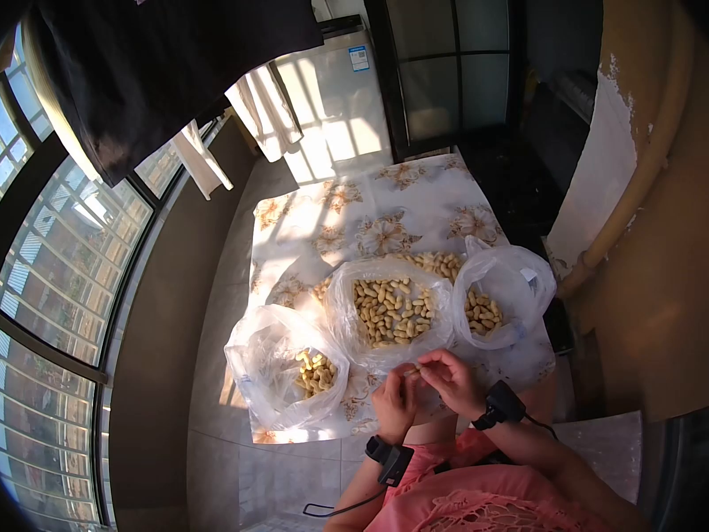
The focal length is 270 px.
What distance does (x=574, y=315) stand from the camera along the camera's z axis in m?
0.679

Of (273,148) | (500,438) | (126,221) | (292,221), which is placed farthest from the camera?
(126,221)

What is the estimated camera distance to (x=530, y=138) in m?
1.327

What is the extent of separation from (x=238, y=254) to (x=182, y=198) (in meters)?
0.446

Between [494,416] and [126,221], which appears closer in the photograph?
[494,416]

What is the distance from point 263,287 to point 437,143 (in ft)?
4.032

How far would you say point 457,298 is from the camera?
0.417m

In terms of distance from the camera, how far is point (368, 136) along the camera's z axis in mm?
1157

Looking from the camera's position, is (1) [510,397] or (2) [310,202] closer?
(1) [510,397]

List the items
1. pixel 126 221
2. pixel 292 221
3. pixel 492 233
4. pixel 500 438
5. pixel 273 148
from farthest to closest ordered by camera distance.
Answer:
pixel 126 221 > pixel 273 148 > pixel 292 221 > pixel 492 233 > pixel 500 438

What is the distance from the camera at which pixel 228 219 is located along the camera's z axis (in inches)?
60.14

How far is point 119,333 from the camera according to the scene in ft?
2.496

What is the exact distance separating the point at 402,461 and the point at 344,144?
1.233 meters

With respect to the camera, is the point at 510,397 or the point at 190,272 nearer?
the point at 510,397

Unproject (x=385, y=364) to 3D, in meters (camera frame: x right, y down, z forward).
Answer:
(0.049, 0.156, 0.410)

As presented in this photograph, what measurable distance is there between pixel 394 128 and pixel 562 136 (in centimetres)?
178.4

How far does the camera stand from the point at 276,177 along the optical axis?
1.649m

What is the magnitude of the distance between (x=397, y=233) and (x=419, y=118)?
890mm

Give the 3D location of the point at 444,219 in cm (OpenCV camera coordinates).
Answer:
(20.7, -10.6, 59.3)

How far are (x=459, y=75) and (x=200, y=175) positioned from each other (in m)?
1.265

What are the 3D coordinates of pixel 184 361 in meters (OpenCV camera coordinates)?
(-0.791, 0.449, 1.028)

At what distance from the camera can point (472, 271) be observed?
1.368 ft

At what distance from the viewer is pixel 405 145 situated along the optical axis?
1.266 metres
